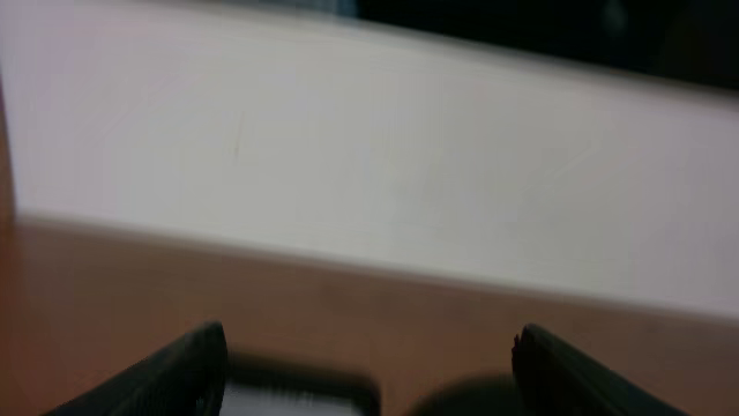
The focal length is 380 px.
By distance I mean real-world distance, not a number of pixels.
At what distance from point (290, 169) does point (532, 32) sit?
0.422m

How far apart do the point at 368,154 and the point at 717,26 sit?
0.571 m

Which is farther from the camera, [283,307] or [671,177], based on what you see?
[671,177]

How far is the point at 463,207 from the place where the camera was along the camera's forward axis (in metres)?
0.621

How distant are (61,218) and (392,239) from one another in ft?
1.767

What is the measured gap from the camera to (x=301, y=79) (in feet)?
1.801

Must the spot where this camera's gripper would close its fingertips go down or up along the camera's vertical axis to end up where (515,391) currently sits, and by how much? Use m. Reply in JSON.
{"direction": "down", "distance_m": 0.162}

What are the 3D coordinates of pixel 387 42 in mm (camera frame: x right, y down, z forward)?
(21, -240, 541)

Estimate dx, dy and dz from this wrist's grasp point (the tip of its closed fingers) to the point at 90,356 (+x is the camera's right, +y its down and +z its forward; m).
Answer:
(-0.276, 0.111, 0.268)

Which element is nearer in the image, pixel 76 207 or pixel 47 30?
pixel 47 30

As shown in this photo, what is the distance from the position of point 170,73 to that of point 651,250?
0.847m

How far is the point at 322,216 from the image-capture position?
61.5 cm

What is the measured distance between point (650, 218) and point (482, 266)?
0.304m

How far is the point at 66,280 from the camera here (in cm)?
47.2

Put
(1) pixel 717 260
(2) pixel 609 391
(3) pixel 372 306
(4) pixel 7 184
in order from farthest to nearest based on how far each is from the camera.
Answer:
(1) pixel 717 260 → (4) pixel 7 184 → (3) pixel 372 306 → (2) pixel 609 391

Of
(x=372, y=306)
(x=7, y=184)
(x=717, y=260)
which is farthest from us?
(x=717, y=260)

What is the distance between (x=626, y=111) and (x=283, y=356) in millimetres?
615

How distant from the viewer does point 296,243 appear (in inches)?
24.68

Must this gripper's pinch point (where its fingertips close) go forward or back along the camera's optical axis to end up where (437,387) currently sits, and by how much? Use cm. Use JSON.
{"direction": "forward", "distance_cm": 30.9}

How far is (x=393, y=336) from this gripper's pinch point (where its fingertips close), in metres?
0.407

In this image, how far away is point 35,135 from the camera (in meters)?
0.557

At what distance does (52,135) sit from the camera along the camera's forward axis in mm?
558

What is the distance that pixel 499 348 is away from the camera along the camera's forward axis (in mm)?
493

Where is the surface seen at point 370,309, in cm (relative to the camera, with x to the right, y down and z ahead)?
(-0.4, 14.2, 53.0)

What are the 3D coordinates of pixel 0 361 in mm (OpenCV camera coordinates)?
(-341, 140, 342)

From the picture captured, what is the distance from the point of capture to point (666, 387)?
471mm
